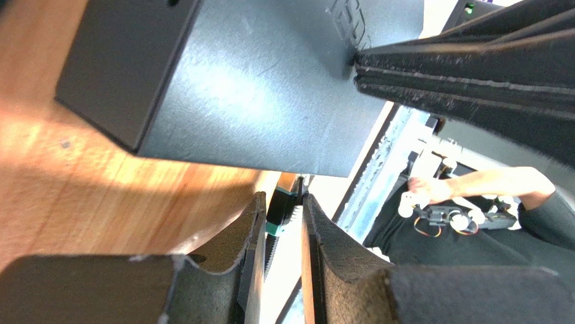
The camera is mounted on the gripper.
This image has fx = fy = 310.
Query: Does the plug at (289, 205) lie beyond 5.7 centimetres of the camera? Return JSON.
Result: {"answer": true}
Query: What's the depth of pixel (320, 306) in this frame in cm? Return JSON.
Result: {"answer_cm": 6.6}
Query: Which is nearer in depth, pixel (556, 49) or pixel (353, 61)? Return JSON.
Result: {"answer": "pixel (556, 49)"}
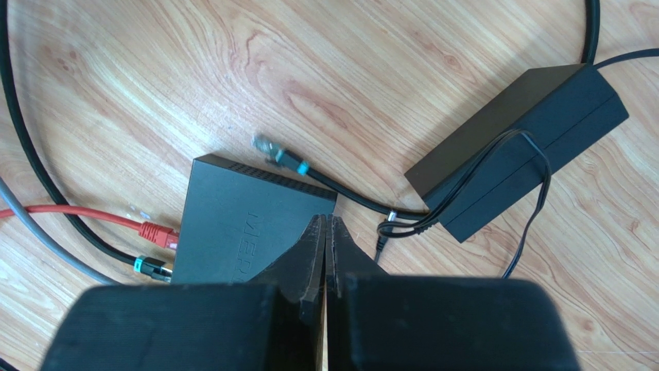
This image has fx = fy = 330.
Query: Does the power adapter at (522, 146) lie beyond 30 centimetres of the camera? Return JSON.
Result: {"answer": false}
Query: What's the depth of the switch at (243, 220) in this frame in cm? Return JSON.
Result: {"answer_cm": 22.8}
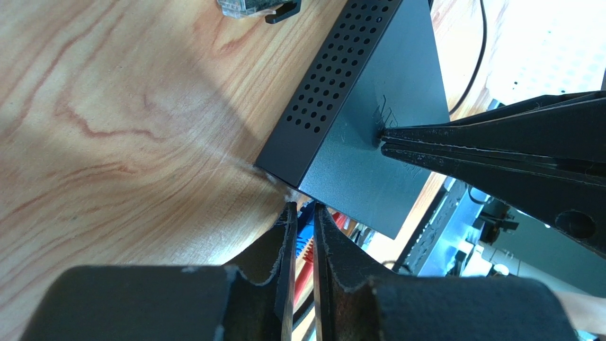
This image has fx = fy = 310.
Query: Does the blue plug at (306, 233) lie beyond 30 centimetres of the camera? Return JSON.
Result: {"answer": false}
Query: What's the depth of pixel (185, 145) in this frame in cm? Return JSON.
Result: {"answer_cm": 10.1}
